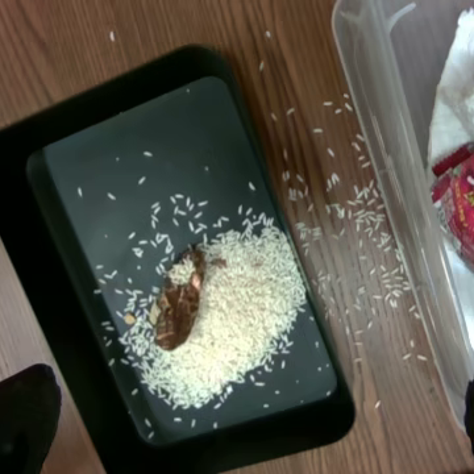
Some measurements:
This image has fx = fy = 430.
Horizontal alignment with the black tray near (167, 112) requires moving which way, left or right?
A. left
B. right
A. left
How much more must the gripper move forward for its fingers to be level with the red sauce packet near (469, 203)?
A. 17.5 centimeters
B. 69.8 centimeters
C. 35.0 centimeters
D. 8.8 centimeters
A. 17.5 centimeters
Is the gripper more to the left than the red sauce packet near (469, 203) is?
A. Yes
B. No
A. Yes
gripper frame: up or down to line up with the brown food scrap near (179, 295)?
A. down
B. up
A. down
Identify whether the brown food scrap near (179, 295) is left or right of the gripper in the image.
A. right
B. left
B. left
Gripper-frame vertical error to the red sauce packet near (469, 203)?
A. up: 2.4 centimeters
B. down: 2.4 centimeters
B. down: 2.4 centimeters
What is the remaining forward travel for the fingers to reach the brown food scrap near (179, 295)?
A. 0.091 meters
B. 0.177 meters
B. 0.177 meters
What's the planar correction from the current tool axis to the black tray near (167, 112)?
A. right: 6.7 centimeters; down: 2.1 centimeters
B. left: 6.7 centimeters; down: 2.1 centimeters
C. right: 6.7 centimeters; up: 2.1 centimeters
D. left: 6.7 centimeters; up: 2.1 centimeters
D. left: 6.7 centimeters; up: 2.1 centimeters
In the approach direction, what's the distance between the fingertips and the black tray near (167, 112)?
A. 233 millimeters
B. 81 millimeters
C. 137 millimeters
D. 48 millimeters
A. 233 millimeters
